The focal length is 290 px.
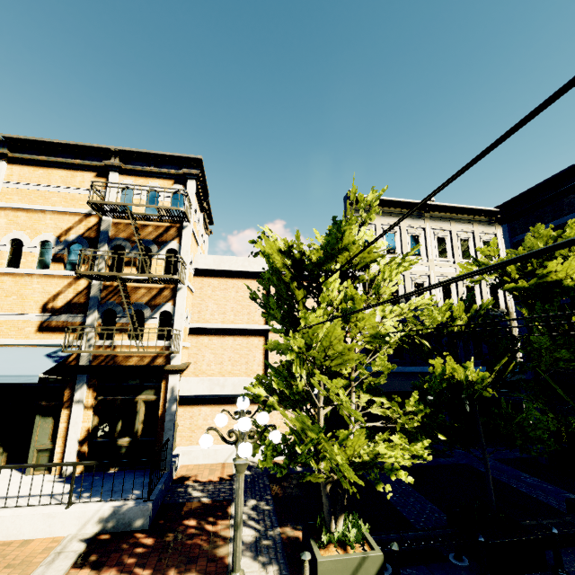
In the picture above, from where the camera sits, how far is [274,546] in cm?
684

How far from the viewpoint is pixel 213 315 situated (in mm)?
13609

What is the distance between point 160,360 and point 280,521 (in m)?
6.42

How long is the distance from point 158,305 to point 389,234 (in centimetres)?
1334

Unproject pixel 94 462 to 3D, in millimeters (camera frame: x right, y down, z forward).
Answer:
(-5226, 4739, 7797)

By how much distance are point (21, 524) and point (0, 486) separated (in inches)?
96.6

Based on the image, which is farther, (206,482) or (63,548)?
(206,482)

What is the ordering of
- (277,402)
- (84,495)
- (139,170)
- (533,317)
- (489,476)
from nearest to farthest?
(533,317), (277,402), (489,476), (84,495), (139,170)

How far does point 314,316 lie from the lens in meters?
5.68

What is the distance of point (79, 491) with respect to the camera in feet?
27.2

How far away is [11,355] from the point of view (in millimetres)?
9289

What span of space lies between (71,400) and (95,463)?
3.13 meters

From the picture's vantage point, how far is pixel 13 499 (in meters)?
7.87

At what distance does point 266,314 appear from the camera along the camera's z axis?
279 inches

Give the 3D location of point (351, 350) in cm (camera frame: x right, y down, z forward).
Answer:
(131, 129, 585)

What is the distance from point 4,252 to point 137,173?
551cm

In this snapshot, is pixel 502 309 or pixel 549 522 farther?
pixel 502 309

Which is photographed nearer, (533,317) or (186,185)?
(533,317)

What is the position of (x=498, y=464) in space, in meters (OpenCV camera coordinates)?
(8.76, 7.38, 11.95)

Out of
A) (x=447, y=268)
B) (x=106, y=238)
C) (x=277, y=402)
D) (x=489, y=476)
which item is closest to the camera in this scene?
(x=277, y=402)

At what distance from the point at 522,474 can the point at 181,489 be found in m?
12.6

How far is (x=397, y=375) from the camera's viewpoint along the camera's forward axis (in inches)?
594

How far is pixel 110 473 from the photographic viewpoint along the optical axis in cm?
951
